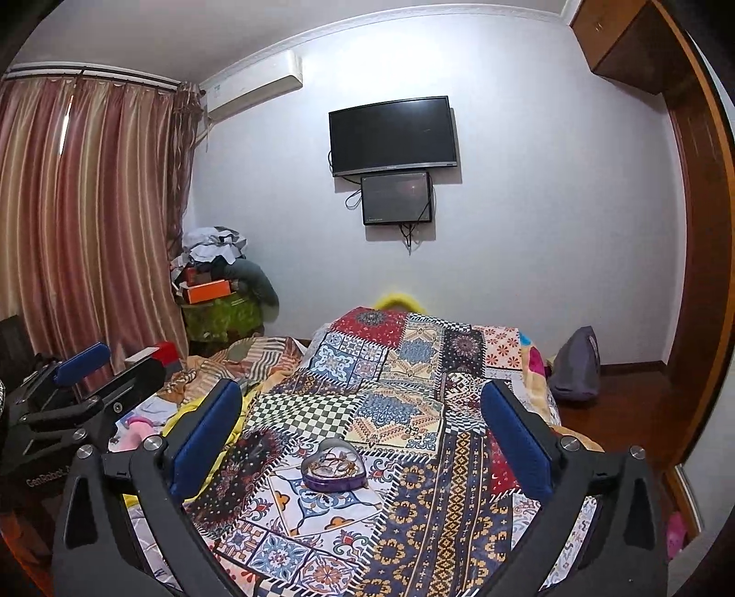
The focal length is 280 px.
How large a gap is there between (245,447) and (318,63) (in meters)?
2.175

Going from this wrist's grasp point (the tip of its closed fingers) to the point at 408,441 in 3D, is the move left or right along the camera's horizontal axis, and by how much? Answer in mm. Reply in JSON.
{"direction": "right", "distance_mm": 86}

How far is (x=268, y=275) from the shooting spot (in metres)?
1.980

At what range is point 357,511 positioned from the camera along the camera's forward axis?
1.077 feet

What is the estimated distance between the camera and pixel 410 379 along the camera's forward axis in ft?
2.577

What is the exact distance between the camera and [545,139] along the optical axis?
1.152 meters

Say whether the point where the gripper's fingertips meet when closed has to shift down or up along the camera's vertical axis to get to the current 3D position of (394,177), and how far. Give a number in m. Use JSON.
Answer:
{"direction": "up", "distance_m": 0.738}

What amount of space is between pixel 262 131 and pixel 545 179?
6.224 ft

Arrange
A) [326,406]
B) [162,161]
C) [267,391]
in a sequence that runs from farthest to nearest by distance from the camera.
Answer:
[162,161]
[267,391]
[326,406]

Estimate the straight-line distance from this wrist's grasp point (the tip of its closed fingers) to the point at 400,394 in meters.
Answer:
0.545

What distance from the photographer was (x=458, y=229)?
149.0cm

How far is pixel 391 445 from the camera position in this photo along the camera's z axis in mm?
441

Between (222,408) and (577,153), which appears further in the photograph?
(577,153)

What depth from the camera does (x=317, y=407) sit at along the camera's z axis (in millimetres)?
552

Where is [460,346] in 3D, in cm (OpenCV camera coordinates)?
(33.1, 13.8, 87.1)

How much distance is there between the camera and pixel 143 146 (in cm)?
139.4

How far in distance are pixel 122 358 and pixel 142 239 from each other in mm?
823

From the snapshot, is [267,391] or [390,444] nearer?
[390,444]

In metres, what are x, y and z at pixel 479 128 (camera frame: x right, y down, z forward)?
(0.682, -0.989, 1.275)

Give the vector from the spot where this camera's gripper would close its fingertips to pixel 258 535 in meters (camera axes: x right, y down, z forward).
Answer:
(-0.136, 0.277, 0.140)

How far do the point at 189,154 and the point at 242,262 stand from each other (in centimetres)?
121.8

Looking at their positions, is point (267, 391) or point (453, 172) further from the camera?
point (453, 172)

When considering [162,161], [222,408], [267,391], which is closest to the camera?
[222,408]

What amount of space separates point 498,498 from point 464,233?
1428 mm

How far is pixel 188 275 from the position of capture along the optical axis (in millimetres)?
1662

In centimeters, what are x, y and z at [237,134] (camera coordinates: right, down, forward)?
(-94.1, -131.1, 177.1)

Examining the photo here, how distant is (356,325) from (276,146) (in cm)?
148.3
